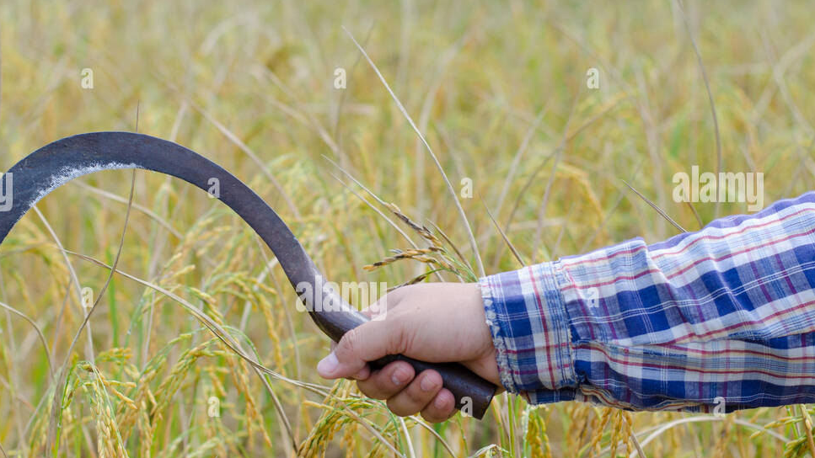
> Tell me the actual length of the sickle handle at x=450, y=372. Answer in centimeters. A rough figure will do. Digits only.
15
